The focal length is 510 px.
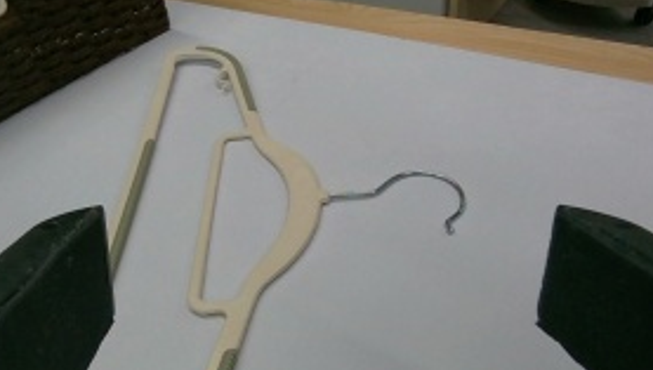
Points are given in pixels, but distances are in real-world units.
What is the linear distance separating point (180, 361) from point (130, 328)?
0.114ft

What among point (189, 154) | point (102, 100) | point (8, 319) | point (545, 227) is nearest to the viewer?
point (8, 319)

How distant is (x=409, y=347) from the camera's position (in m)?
0.229

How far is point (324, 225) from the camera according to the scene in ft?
0.956

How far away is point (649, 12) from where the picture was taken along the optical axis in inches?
66.30

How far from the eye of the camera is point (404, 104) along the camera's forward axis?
376mm

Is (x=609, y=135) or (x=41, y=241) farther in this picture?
(x=609, y=135)

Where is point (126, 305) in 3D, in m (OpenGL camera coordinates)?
(-0.105, -0.063, -0.257)

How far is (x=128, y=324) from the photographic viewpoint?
24.8cm

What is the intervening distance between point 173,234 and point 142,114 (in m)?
0.147

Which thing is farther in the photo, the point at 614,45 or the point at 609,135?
the point at 614,45

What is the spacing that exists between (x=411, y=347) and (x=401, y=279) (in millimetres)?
39

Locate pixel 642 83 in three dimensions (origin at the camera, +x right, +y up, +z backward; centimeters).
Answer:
(21.3, 6.9, -36.9)

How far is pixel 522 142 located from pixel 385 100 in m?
0.101

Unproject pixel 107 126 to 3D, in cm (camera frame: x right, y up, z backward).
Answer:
(-17.3, 4.6, -39.0)

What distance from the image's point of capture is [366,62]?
16.91 inches

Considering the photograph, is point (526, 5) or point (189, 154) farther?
point (526, 5)

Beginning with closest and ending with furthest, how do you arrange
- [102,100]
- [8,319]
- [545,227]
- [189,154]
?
[8,319]
[545,227]
[189,154]
[102,100]

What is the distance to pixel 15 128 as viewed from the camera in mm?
399

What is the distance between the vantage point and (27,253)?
0.072 m

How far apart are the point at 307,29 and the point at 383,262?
0.293 m

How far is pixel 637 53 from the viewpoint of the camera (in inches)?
17.34

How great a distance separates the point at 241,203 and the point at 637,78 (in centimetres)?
31.8
